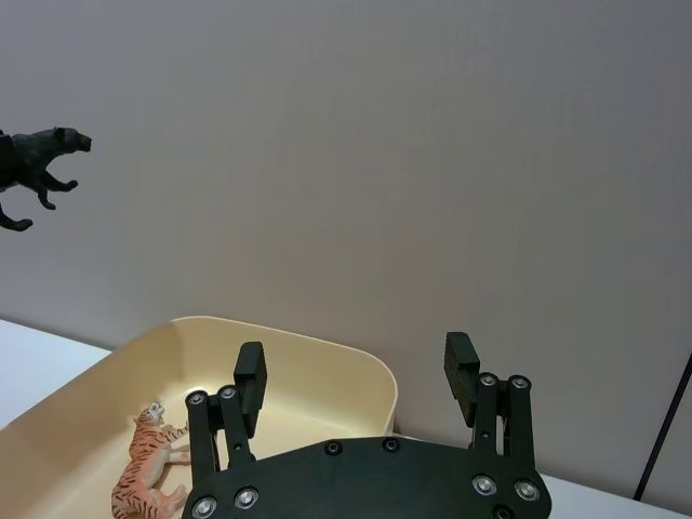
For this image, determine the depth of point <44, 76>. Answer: Approx. 363mm
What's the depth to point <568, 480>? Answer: Approx. 343mm
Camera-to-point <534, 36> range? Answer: Approx. 227mm
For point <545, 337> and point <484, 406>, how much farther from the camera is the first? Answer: Approx. 157mm
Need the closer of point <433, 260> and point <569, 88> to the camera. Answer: Point <569, 88>
